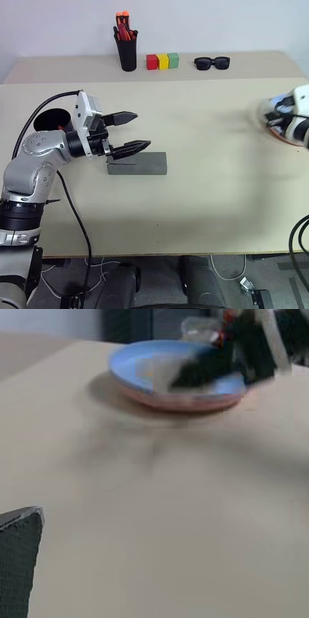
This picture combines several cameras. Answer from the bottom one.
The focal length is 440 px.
Q: How far into the scene is the stacked plates near (x=175, y=401), counting from the camera in cm?
A: 49.3
Q: How much larger is the depth of pixel (x=110, y=406) than that of pixel (x=307, y=328) in cm?
A: 16.4
Q: How far back from pixel (x=26, y=608) is pixel (x=290, y=473) along the optical axis in cm?
A: 32.0
Q: pixel (x=60, y=449) further from lens than pixel (x=107, y=497)
Return a boolean.
A: true
Q: Where along the depth axis is pixel (x=246, y=508), counting from the camera in cm?
A: 35.8
Q: Taking depth into account, what's the distance between pixel (x=307, y=328) and the stacked plates near (x=175, y=401) in cm?
A: 16.9
